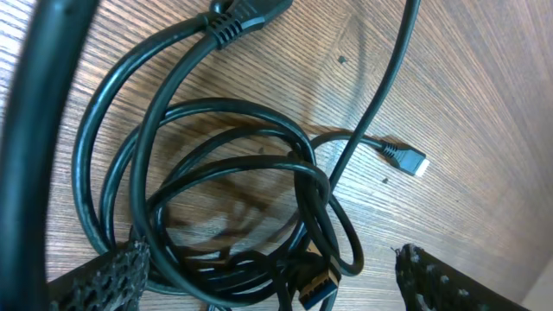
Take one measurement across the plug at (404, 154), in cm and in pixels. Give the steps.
Physical size ~ 2.0 cm
Edge pixels: (398, 168), (409, 146)
Size in the image = sqrt((409 - 398)**2 + (168 - 146)**2) = 25 px
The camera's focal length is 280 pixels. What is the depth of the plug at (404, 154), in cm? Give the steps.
Distance = focal length * physical size / size in the image = 280 * 2.0 / 25 = 22.4 cm
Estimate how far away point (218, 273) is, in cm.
16.0
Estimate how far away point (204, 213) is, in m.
0.155
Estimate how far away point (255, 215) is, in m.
0.174
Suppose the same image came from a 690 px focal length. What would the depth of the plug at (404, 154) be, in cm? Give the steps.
Distance = focal length * physical size / size in the image = 690 * 2.0 / 25 = 55.2 cm
